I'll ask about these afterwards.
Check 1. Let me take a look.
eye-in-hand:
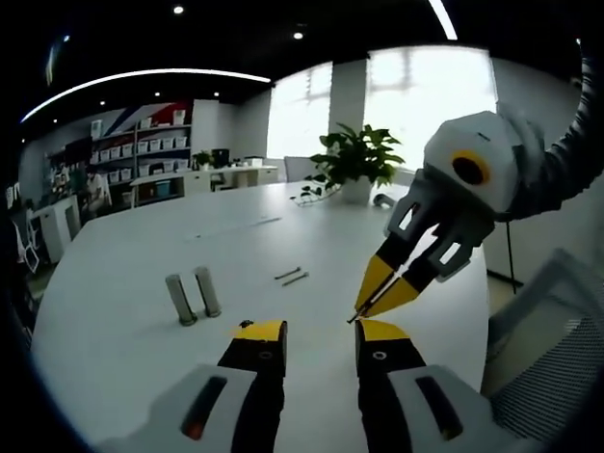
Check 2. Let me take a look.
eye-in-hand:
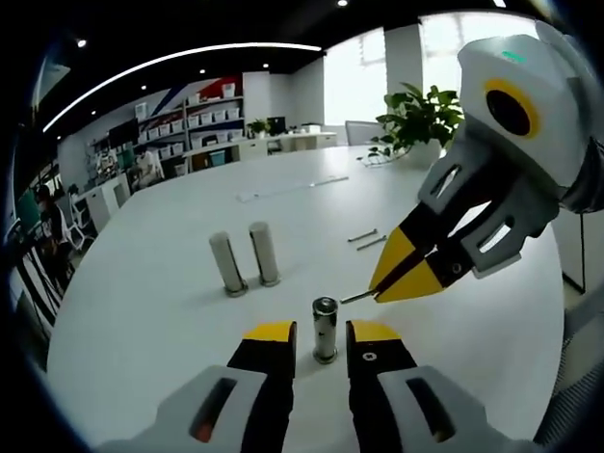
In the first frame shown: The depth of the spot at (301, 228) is fifty-four centimetres.
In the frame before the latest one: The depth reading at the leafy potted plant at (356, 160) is eighty centimetres.
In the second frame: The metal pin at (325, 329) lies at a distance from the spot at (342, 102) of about four hundred thirty-nine centimetres.
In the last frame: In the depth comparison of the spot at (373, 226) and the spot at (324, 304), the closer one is the spot at (324, 304).
